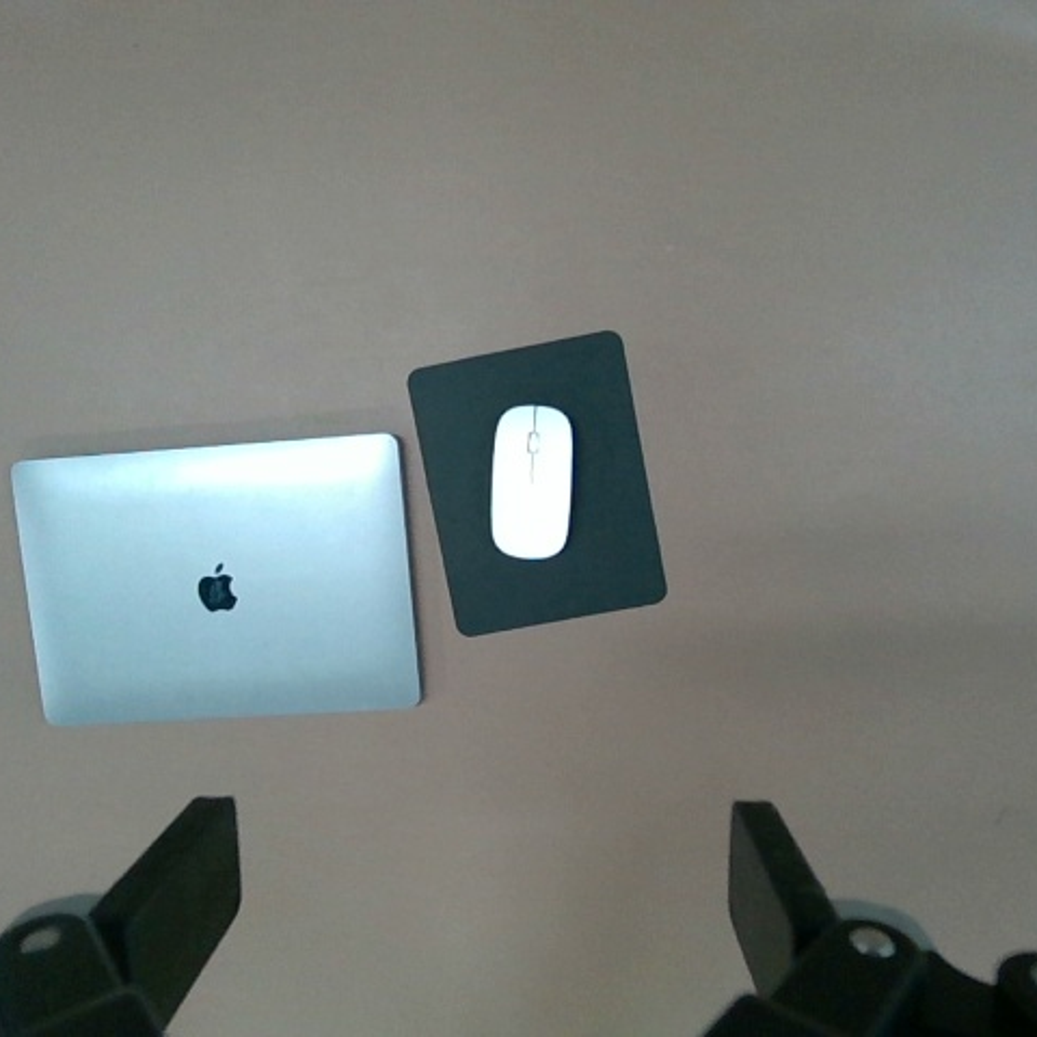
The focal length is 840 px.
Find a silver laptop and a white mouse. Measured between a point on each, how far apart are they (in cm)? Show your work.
Silver laptop: pixel (210, 582), depth ≈ 64.6 cm
White mouse: pixel (532, 463), depth ≈ 61.5 cm
Gap across the image ≈ 26.5 cm
Depth gap = 64.6 − 61.5 = 3.1 cm
Distance = √(gap across the image² + depth gap²) = √(26.5² + 3.1²) = 26.7 cm
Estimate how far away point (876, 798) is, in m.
0.65
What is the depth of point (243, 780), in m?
0.67
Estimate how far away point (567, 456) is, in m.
0.62
